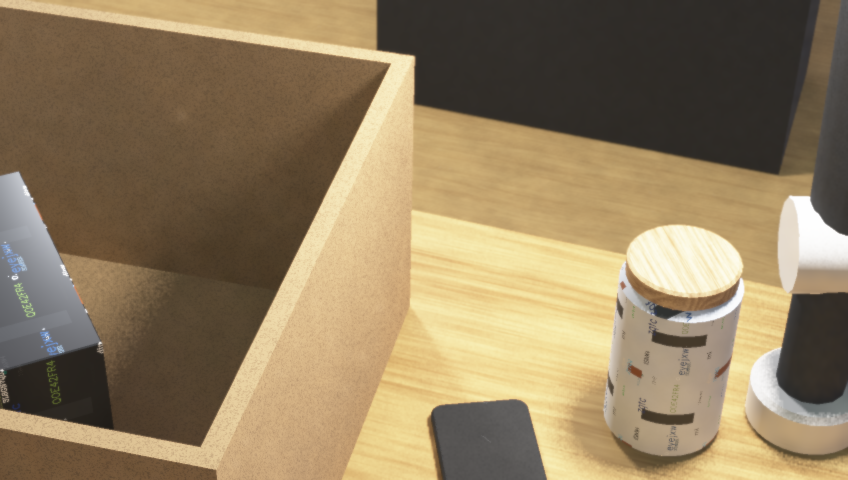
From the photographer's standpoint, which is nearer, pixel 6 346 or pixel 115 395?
pixel 6 346

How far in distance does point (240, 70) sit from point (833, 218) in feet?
1.351

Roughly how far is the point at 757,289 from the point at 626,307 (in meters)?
0.239

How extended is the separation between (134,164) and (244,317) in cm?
13.9

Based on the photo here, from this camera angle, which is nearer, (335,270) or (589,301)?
(335,270)

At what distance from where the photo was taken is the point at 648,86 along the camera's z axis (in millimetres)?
2581

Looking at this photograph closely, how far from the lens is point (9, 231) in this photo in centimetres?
104.0

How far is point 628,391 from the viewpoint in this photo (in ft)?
3.610

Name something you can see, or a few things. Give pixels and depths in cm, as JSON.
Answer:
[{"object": "jar", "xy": [673, 340], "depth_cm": 105.6}]

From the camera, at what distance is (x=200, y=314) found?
1231mm

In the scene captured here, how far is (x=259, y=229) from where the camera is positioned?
1.222 metres

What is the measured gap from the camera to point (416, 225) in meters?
1.328

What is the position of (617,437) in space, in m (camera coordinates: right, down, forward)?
(0.133, 0.136, 1.132)

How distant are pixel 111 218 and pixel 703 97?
1486 millimetres

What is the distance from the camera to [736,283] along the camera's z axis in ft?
3.449

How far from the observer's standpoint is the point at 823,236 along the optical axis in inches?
40.76

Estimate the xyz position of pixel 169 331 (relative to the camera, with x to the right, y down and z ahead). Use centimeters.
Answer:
(-18.8, 6.8, 121.5)

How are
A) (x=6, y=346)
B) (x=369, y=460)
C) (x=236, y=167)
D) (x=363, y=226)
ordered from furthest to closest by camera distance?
(x=236, y=167) → (x=369, y=460) → (x=363, y=226) → (x=6, y=346)
